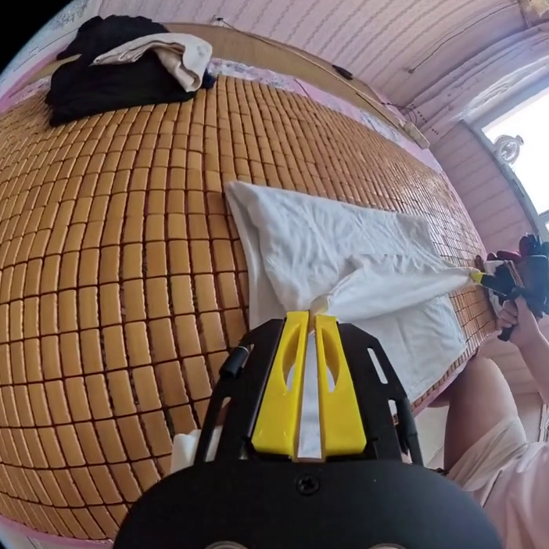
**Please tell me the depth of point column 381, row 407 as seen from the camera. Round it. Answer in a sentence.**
Seen from the camera, point column 381, row 407 lies at a depth of 6 cm.

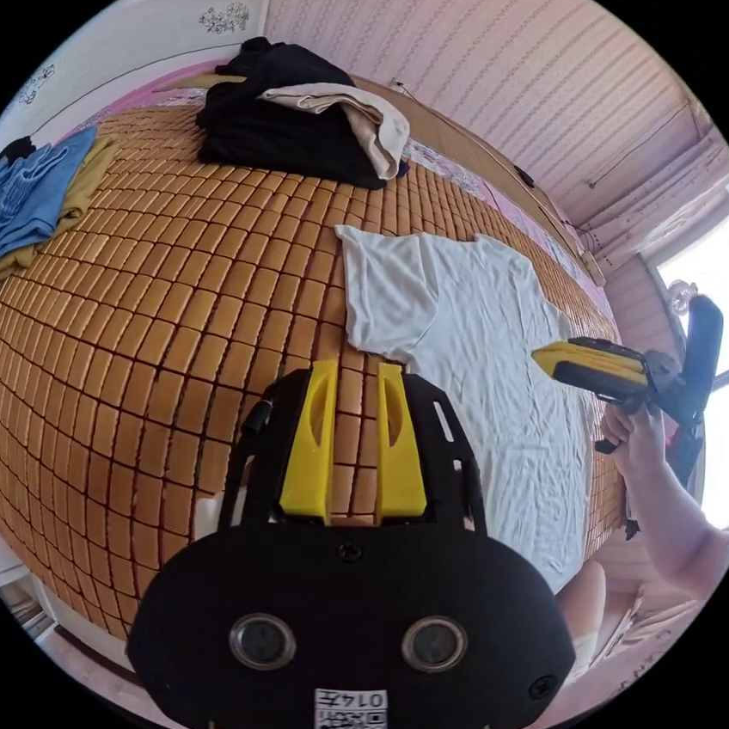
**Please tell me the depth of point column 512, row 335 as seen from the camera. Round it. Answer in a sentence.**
Seen from the camera, point column 512, row 335 lies at a depth of 34 cm.

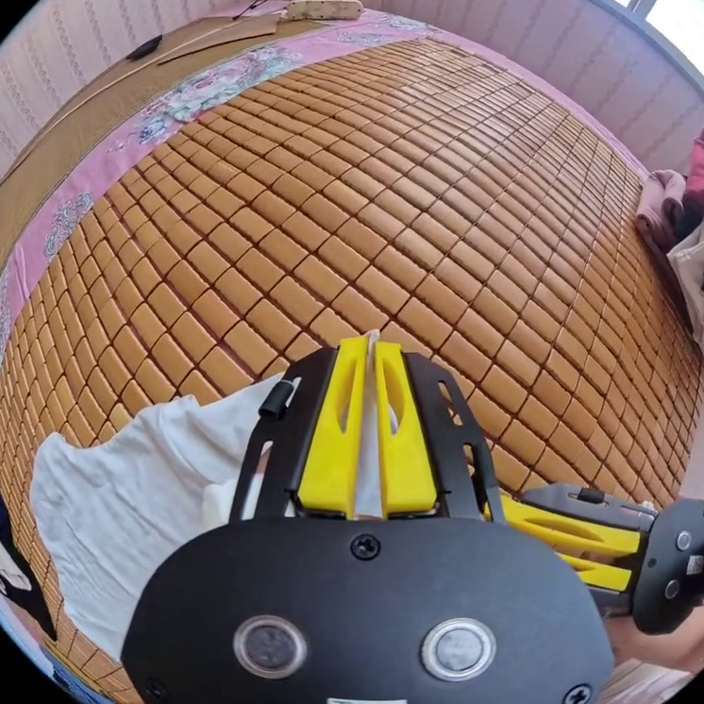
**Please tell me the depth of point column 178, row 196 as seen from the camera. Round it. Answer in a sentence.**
Seen from the camera, point column 178, row 196 lies at a depth of 19 cm.

